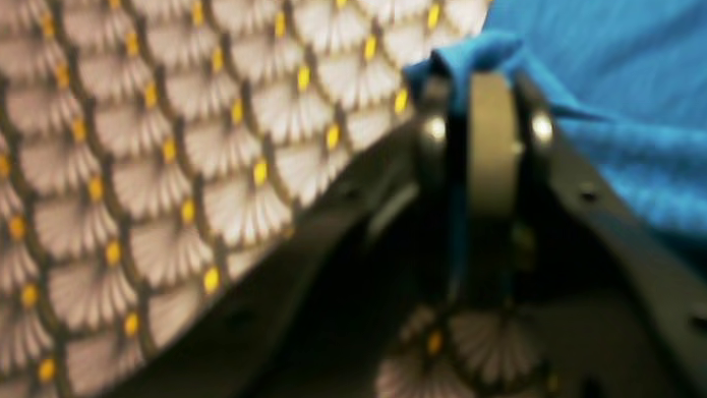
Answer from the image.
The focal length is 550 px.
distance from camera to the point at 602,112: 18.7 cm
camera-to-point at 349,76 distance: 21.8 cm
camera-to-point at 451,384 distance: 17.7 cm
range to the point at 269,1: 23.6 cm
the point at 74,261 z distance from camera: 22.2 cm
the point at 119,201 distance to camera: 22.5 cm
